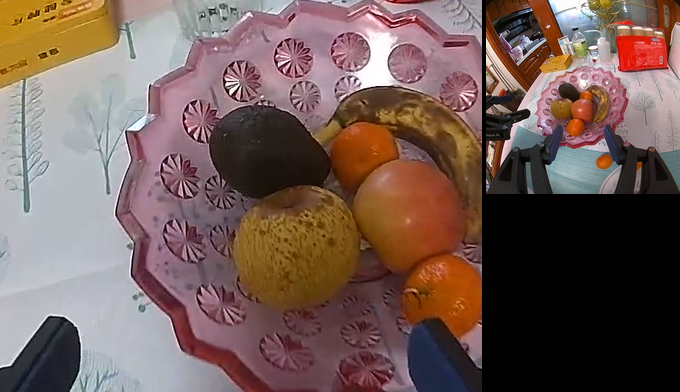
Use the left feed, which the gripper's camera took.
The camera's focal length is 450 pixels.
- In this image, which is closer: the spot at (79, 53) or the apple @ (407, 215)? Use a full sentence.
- Checking the spot at (79, 53) against the apple @ (407, 215), the one with less depth is the apple @ (407, 215).
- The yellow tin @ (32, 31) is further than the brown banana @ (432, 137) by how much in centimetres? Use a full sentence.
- How much farther the yellow tin @ (32, 31) is than the brown banana @ (432, 137) from the camera: 8.4 centimetres.
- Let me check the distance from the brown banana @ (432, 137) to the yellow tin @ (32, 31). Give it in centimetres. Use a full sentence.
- distance from the brown banana @ (432, 137) to the yellow tin @ (32, 31) is roughly 34.3 centimetres
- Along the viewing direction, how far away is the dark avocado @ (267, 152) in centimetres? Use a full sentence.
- The estimated depth of the dark avocado @ (267, 152) from the camera is 25.8 centimetres.
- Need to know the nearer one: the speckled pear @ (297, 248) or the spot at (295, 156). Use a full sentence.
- Comparing how far the speckled pear @ (297, 248) and the spot at (295, 156) are from the camera, the nearer is the speckled pear @ (297, 248).
